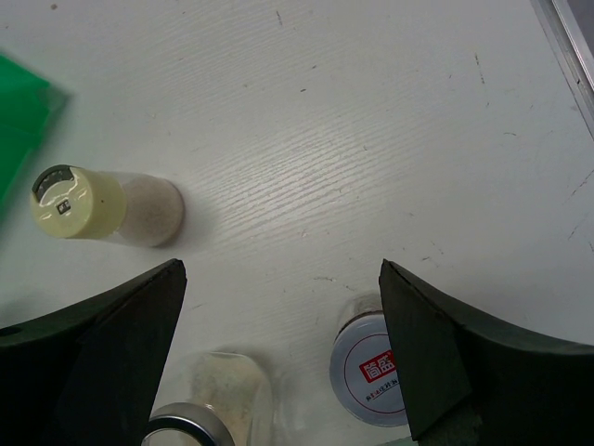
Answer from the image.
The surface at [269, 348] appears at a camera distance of 12.2 inches.
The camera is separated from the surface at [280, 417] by 12.1 inches.
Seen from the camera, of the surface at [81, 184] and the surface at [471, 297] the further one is the surface at [471, 297].
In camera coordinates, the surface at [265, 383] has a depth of 11.7 inches.
